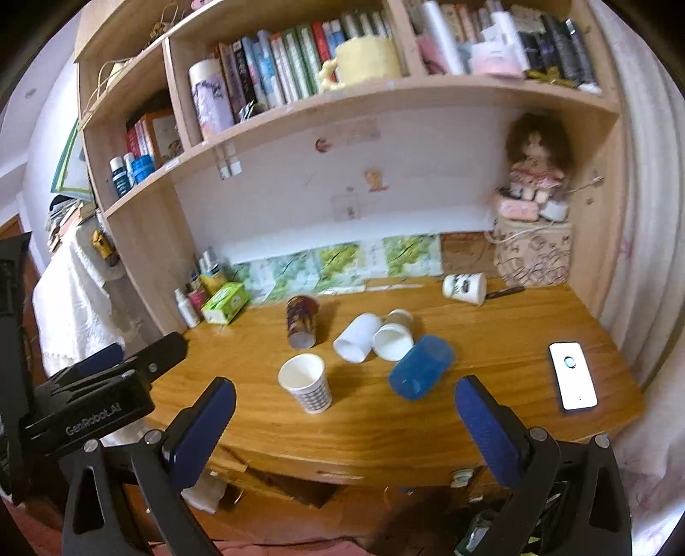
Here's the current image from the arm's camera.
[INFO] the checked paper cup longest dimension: 0.100 m
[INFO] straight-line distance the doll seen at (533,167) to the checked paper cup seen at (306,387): 0.640 m
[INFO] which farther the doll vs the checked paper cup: The doll
